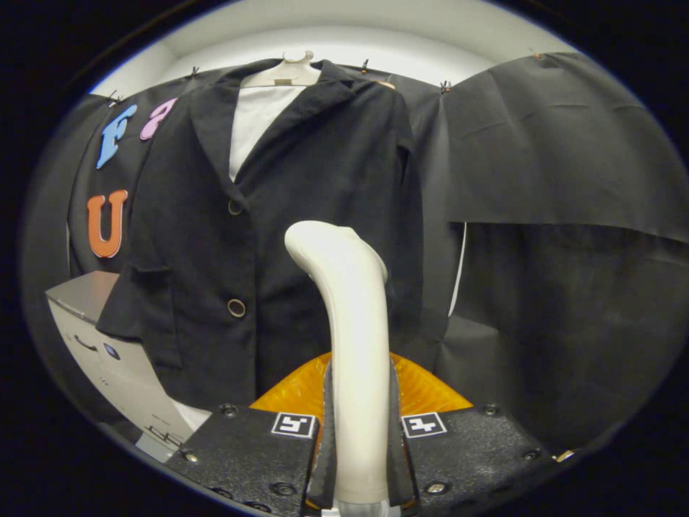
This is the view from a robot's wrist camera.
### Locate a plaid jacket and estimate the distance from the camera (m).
No plaid jacket in view, so I can't say.

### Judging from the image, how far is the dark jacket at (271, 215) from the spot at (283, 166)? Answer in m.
0.066 m.

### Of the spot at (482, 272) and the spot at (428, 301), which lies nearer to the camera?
The spot at (482, 272).

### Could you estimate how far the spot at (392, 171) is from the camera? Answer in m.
0.262 m.

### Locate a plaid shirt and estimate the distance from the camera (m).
I can't find the plaid shirt in this picture.

